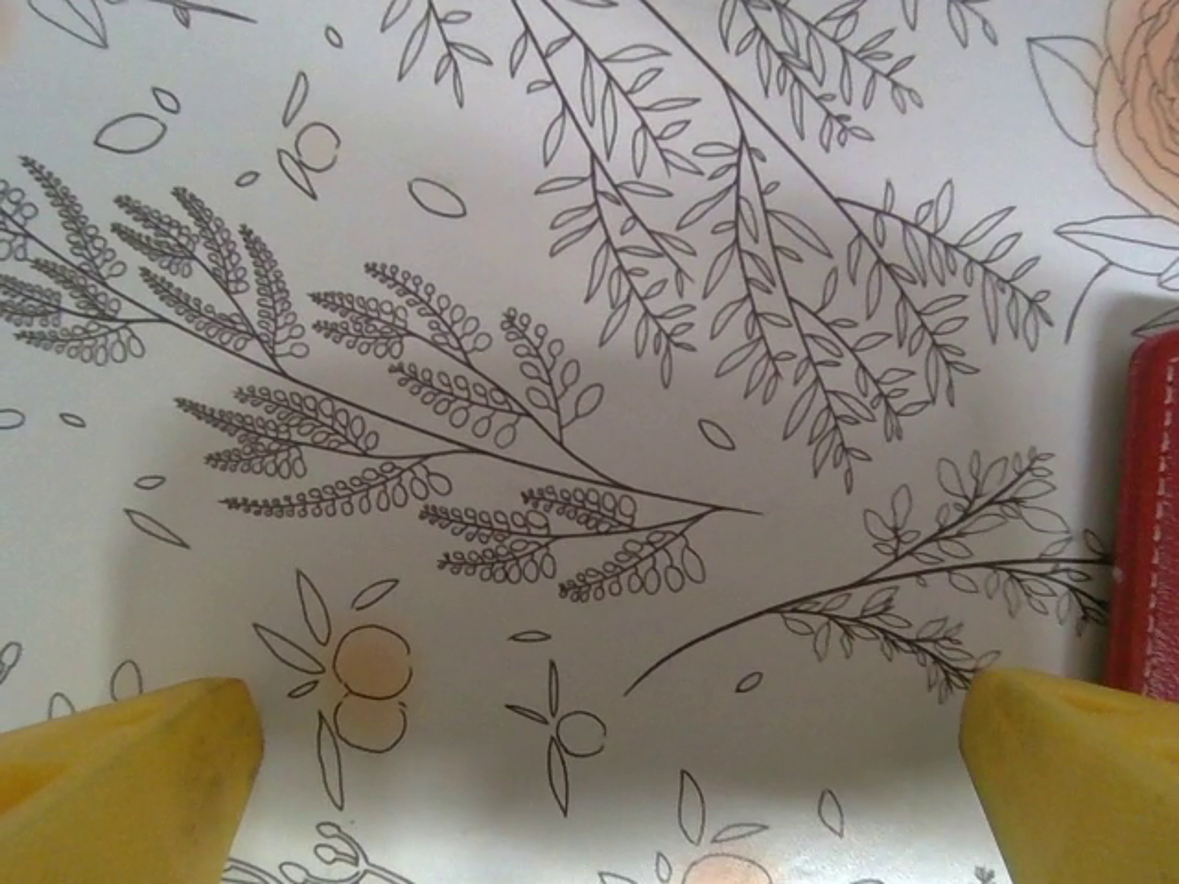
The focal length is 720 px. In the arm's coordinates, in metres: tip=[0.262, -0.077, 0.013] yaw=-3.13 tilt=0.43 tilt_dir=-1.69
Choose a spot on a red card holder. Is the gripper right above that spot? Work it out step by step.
Red card holder: at (1144, 606)
Going straight down, the gripper lands at: (608, 697)
Gap right in the image ~ 0.069 m
Gap up in the image ~ 0.011 m
Image right, in the arm's axes = (cos(yaw), sin(yaw)) = (cos(-3.13), sin(-3.13)) = (-1.000, -0.012)
Image up, in the arm's axes = (-sin(yaw), cos(yaw)) = (0.012, -1.000)
Move = gap right * image right + gap up * image up = 0.069 * (-1.000, -0.012) + 0.011 * (0.012, -1.000) = (-0.069, -0.012) m
Goal = tip + move = (0.262, -0.077) + (-0.069, -0.012) = (0.193, -0.089) m
Length of the move = sqrt((-0.069)**2 + (-0.012)**2) = 0.070 m
Lined up (within 0.02 m)? 0.070 >= 0.02, so no
